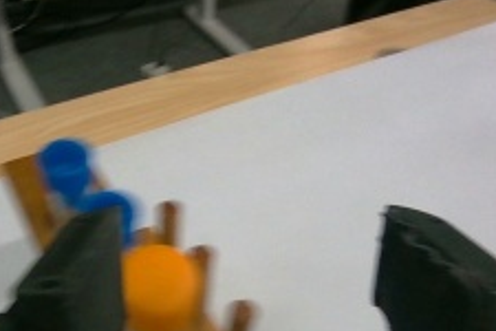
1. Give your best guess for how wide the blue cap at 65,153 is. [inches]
The real-world width of the blue cap at 65,153 is close to 0.5 inches.
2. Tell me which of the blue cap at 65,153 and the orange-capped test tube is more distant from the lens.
Between the blue cap at 65,153 and the orange-capped test tube, the object deeper in the scene is the blue cap.
